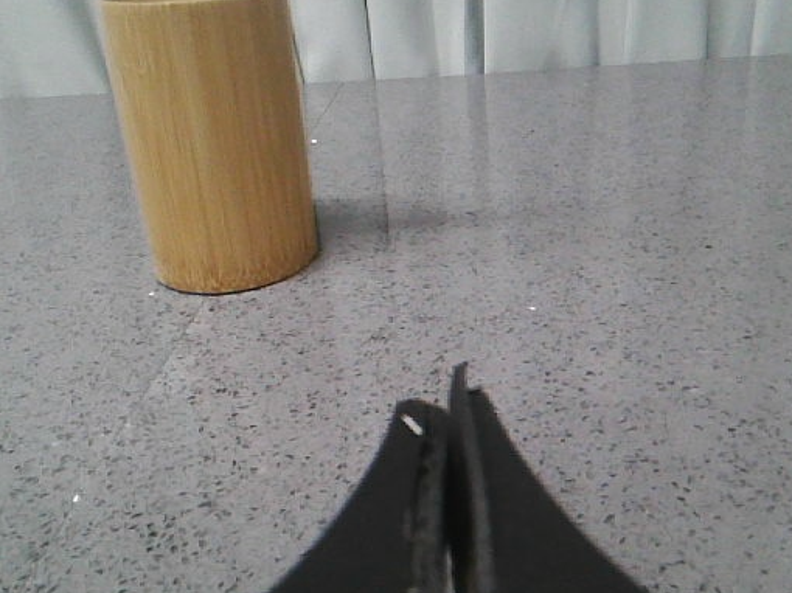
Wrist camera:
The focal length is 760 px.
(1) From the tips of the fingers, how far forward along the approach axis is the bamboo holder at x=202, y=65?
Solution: 21.8 cm
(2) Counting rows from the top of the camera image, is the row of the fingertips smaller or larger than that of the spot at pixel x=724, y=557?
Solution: smaller
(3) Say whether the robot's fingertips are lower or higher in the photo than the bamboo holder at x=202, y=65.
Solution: lower
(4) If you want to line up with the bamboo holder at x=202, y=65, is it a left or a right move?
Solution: left
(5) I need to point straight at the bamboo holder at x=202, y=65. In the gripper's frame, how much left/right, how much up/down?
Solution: left 9.7 cm, up 3.0 cm
